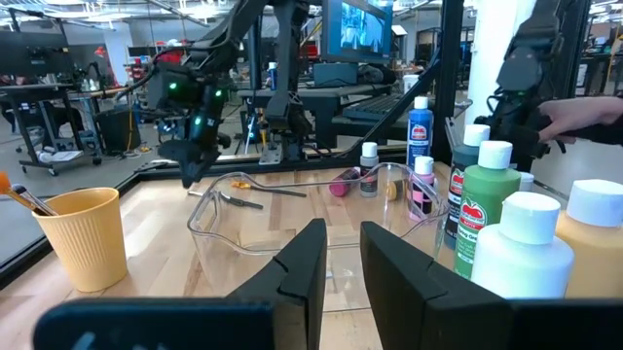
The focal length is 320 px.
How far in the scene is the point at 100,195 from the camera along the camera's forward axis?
379mm

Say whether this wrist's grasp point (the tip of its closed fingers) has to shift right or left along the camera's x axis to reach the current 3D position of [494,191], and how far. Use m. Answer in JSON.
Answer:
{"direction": "right", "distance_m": 0.160}

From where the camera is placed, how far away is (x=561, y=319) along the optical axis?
0.115ft

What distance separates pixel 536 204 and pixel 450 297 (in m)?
0.165

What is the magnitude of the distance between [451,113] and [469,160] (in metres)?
0.381

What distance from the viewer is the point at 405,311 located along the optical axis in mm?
67

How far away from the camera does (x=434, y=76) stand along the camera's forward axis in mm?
700

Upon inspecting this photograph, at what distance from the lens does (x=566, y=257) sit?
0.586 ft

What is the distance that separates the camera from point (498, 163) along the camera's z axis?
0.303 m

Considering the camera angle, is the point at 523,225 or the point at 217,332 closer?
the point at 217,332

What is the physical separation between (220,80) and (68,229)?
0.986 ft

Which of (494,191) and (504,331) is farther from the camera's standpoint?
(494,191)

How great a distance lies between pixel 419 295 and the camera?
0.060 metres

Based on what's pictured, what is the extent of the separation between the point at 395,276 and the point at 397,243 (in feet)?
0.048

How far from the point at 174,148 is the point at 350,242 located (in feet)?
1.052

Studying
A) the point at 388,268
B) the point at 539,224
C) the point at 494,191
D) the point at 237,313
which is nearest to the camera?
the point at 237,313

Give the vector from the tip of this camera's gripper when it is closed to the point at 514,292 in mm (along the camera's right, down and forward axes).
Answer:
(109, 49, 76)

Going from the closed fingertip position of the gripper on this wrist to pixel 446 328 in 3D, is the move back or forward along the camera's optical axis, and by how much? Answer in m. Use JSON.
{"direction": "back", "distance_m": 0.059}

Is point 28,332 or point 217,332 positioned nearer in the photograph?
point 217,332

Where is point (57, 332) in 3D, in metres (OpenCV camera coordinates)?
(-0.029, 0.018, 0.035)

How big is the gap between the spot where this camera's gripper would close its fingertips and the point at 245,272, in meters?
0.253

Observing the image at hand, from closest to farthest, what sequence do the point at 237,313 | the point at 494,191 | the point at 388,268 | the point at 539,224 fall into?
the point at 237,313
the point at 388,268
the point at 539,224
the point at 494,191

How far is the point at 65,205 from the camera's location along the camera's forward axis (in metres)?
0.359

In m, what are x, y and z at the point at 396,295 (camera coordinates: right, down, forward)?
(0.019, 0.027, 0.071)

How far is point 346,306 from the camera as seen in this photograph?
30.2cm

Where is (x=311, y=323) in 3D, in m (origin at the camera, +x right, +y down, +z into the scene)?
(0.000, 0.030, 0.066)
